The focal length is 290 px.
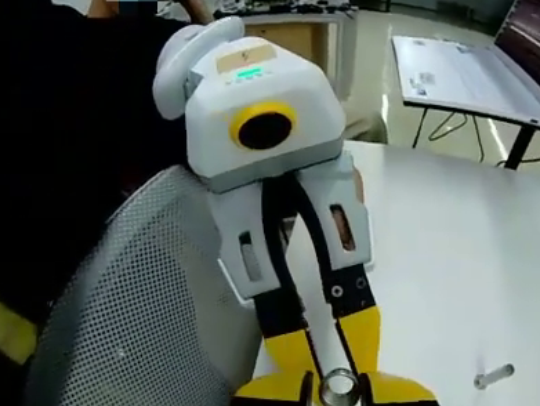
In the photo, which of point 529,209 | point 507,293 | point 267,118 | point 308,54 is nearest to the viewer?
point 267,118

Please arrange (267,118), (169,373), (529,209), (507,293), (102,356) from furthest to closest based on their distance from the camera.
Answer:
(529,209)
(507,293)
(169,373)
(102,356)
(267,118)

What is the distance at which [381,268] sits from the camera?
312 millimetres

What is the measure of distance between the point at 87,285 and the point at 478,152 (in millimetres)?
2177

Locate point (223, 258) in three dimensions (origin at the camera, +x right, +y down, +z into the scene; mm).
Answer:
(-25, 29, 152)

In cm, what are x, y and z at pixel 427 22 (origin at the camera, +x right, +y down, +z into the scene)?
(267.6, -357.8, 419.3)

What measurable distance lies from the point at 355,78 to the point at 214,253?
2.757 m

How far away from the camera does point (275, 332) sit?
13.2cm

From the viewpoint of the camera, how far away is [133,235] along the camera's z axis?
20.7 cm

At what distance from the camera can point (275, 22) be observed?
1752mm

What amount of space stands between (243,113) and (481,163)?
49.6 centimetres

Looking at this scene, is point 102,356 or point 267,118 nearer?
point 267,118

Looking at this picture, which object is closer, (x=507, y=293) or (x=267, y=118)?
(x=267, y=118)

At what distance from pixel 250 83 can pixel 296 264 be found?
26.1 centimetres

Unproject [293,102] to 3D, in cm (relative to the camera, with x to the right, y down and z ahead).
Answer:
(0.8, -4.0, 11.3)

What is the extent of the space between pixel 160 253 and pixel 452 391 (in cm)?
29.8

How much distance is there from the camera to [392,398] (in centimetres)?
7.0

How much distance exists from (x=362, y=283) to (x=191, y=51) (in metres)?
0.141

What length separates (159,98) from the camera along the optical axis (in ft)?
0.425

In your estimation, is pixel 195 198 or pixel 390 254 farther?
pixel 390 254

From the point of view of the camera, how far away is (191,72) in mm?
126

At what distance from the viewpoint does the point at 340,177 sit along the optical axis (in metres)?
0.155

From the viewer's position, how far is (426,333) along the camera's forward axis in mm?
248
